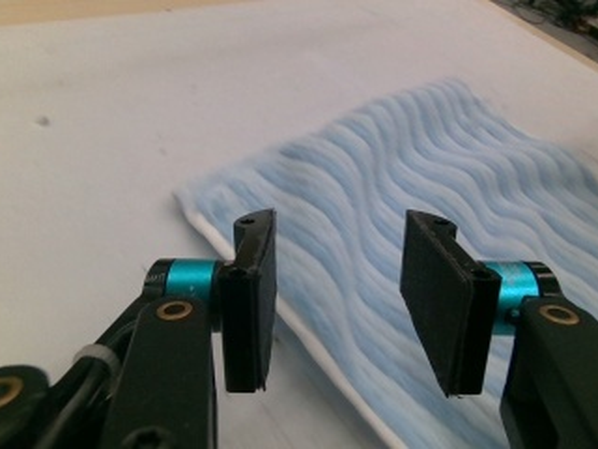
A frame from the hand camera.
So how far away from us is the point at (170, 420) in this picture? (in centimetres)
4.8
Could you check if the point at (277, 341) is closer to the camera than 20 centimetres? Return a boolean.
true
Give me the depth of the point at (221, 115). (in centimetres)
23.2
